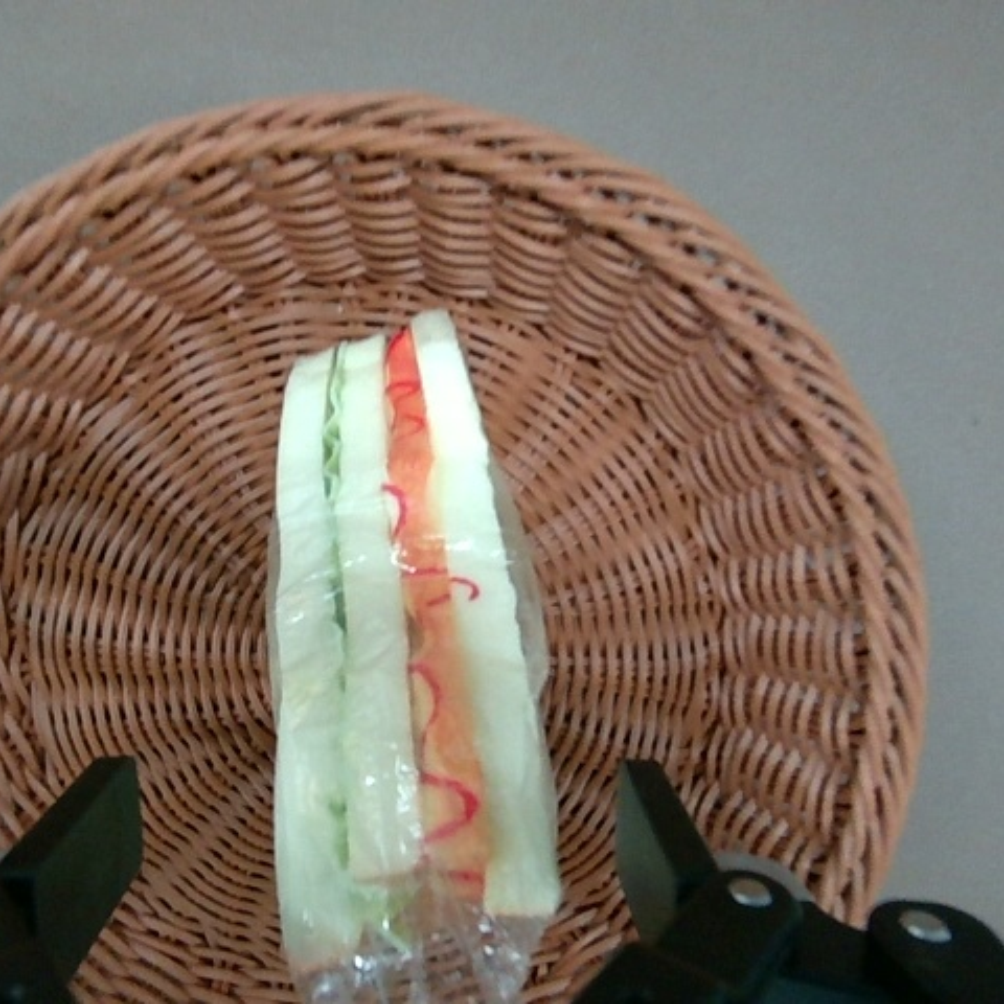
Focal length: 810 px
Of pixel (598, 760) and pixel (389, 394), pixel (389, 394) is higher.
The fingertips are 100 millimetres off the table.
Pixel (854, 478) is 60 millimetres above the table.
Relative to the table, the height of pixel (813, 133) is 0 millimetres.
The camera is 257 millimetres above the table.
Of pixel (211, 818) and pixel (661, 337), pixel (661, 337) is higher.
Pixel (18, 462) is 21 millimetres above the table.
